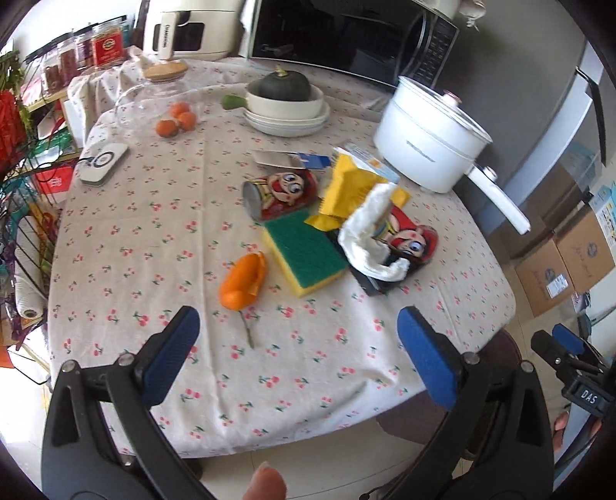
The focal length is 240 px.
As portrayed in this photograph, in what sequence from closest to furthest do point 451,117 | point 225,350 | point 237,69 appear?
point 225,350 < point 451,117 < point 237,69

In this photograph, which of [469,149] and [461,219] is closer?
[469,149]

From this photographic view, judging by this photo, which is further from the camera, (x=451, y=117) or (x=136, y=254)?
(x=451, y=117)

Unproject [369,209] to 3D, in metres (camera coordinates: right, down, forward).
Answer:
(0.064, -0.030, 0.203)

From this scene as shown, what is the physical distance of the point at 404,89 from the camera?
1.123ft

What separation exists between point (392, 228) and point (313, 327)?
0.425 feet

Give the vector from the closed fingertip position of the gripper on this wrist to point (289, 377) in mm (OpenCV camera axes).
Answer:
(-7, 94, 69)

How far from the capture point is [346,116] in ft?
1.73

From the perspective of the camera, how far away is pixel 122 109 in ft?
1.17

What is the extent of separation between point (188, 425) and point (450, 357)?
21.0 cm

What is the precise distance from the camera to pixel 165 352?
2.86 inches

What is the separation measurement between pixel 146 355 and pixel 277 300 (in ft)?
0.59

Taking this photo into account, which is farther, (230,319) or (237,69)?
(237,69)

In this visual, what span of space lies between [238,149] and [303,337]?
0.31 m

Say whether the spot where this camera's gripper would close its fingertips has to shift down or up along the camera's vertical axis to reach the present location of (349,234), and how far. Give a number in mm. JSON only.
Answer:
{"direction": "up", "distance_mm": 42}

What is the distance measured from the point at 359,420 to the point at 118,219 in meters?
0.39

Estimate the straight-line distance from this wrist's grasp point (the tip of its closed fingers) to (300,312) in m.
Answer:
0.12

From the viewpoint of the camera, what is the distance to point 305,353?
21.6 cm

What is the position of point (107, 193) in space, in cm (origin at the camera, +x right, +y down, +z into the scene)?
(-27.7, -7.2, 25.8)

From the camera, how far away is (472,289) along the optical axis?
0.994 ft

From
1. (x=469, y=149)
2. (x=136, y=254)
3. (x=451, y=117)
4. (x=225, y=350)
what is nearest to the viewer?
(x=225, y=350)

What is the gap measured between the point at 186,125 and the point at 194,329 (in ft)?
1.29

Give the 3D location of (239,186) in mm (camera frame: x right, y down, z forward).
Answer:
(-82, -78, 320)

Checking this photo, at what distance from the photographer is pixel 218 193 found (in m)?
0.30

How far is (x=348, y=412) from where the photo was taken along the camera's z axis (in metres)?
0.20

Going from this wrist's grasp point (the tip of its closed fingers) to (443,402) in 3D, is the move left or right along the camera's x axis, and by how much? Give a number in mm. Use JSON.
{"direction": "right", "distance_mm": 52}

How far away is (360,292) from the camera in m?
0.26
